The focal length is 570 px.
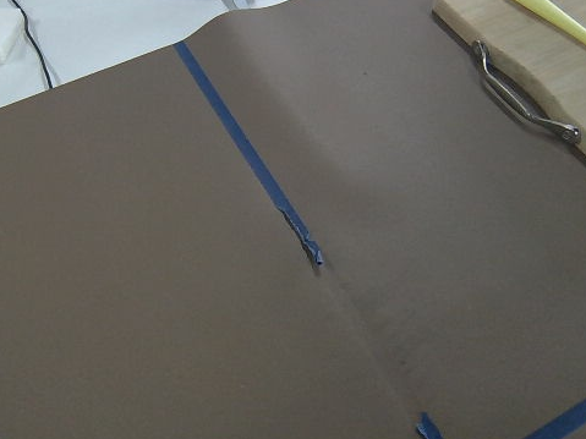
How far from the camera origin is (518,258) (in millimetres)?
376

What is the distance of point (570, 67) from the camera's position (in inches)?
17.41

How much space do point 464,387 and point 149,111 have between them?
303mm

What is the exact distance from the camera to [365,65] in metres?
0.472

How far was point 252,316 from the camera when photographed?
357mm

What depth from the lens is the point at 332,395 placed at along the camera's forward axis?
33.2 centimetres

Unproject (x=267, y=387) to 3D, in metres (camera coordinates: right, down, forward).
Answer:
(-0.015, 0.098, 0.334)

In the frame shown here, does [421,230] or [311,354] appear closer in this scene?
[311,354]

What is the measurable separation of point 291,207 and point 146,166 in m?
0.115

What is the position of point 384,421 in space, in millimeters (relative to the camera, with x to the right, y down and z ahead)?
(51, 113, 324)

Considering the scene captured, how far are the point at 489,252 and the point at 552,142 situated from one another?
0.111 metres

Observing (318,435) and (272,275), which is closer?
(318,435)

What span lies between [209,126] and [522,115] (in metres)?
0.239

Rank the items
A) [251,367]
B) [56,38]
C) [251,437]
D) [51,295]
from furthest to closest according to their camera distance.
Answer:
1. [56,38]
2. [51,295]
3. [251,367]
4. [251,437]

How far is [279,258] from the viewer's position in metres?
0.378

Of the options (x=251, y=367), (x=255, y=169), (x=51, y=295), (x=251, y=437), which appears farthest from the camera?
(x=255, y=169)

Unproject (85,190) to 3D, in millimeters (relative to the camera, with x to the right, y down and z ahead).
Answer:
(-152, -21, 410)

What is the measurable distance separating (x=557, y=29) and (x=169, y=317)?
378 millimetres

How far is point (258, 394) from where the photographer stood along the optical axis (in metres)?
0.332

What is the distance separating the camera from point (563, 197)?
401mm

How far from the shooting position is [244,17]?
1.642ft

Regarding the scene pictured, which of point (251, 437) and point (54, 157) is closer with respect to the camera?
point (251, 437)

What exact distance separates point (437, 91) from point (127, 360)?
30.7cm
